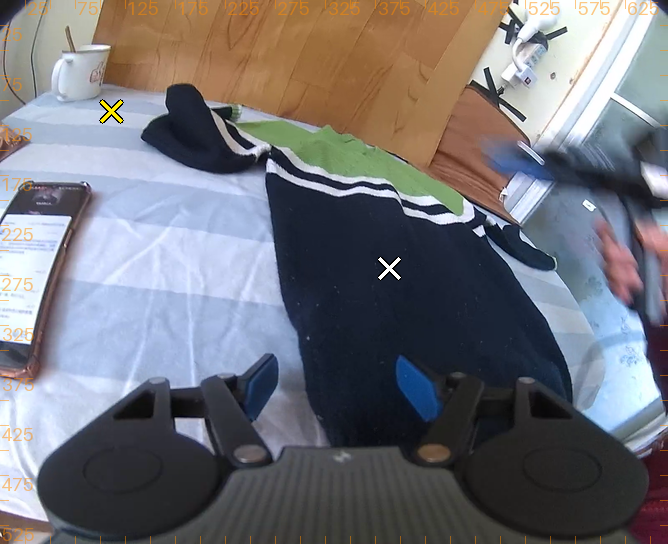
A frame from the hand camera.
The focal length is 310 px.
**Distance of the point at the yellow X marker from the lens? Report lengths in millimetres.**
Close to 286 millimetres.

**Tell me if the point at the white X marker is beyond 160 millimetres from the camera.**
yep

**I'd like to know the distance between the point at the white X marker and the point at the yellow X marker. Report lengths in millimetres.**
approx 420 millimetres

